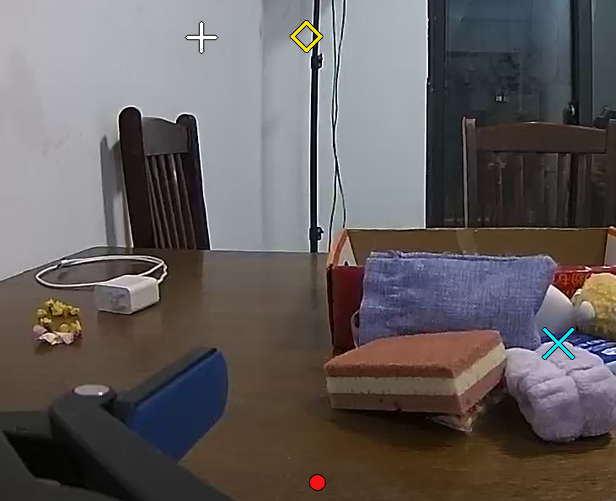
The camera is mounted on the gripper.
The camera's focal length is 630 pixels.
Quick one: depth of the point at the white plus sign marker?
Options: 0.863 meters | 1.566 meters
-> 1.566 meters
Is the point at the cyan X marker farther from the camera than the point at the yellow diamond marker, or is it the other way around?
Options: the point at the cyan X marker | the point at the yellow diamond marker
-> the point at the yellow diamond marker
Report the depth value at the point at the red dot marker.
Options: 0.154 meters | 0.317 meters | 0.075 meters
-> 0.317 meters
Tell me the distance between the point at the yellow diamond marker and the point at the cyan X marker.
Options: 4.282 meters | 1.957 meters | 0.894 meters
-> 1.957 meters
